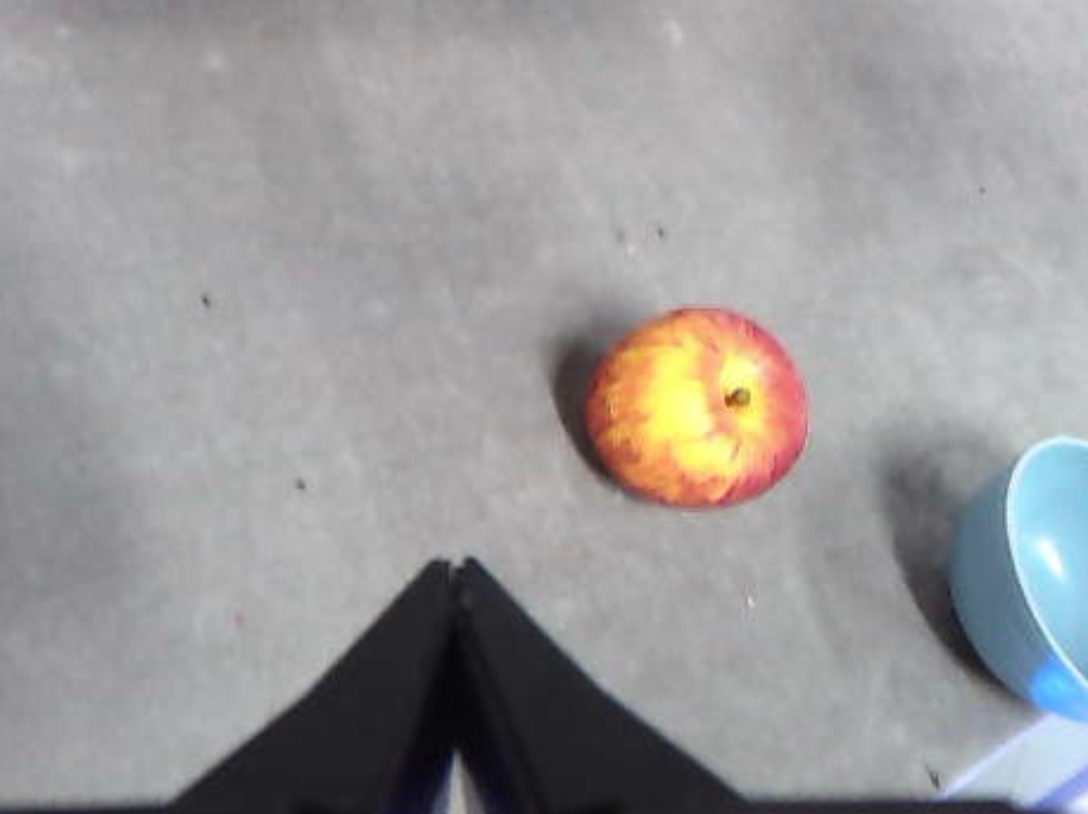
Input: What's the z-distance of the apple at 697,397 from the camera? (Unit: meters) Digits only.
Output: 0.382
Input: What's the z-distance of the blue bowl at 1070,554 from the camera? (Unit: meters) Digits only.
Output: 0.491
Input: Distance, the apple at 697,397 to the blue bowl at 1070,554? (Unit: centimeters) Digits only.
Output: 23.4
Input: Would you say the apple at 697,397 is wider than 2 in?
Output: Yes.
